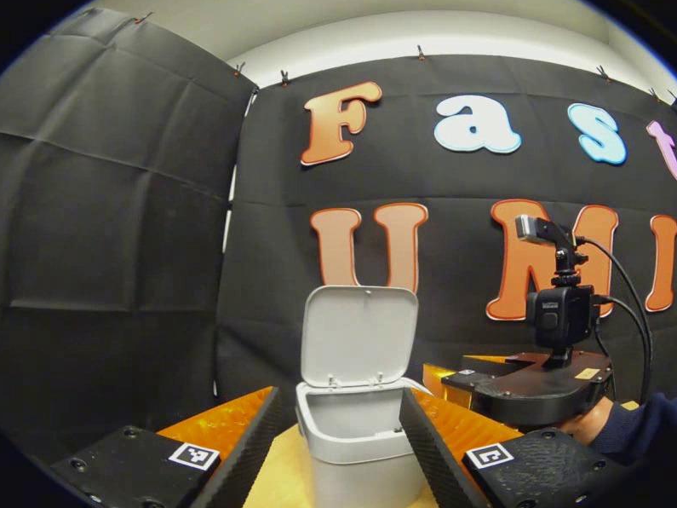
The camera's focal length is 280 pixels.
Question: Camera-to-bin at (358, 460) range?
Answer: ~230 millimeters

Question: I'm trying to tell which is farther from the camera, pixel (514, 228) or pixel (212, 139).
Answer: Pixel (212, 139)

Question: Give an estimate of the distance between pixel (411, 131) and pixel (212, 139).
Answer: ~634 millimeters

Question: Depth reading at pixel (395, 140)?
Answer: ~699 millimeters

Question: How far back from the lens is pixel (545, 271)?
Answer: ~499 millimeters

